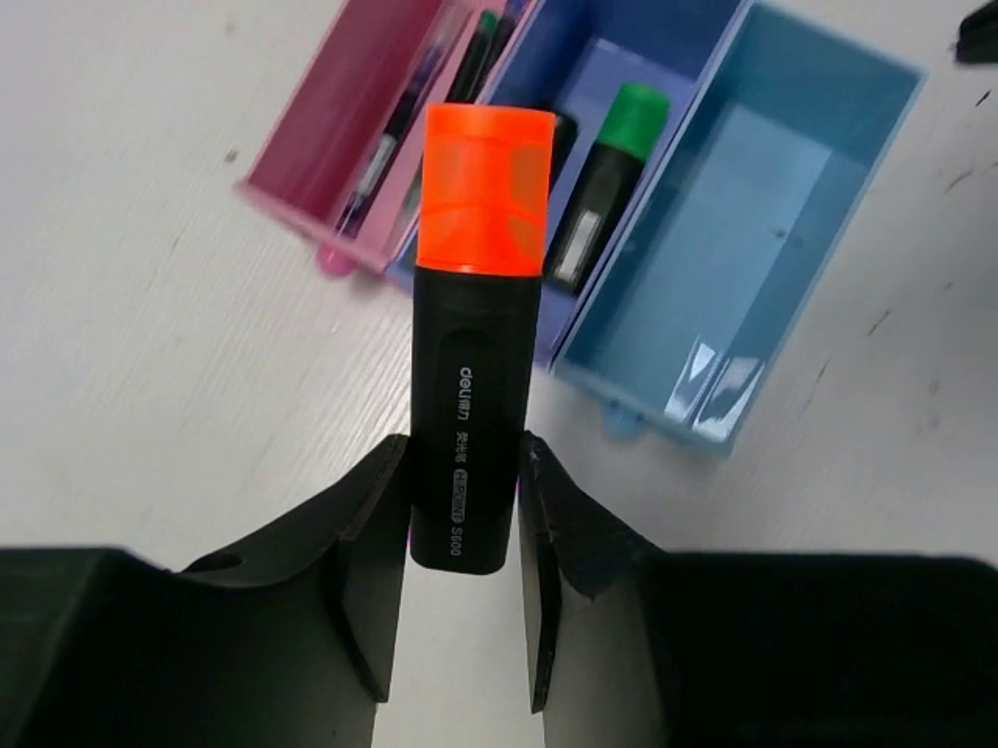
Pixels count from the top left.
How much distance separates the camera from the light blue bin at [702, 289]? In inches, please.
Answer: 11.8 in.
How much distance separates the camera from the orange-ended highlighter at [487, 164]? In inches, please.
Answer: 4.6 in.
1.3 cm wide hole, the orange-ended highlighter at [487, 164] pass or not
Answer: No.
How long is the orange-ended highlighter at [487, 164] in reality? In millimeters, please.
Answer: 100 mm.
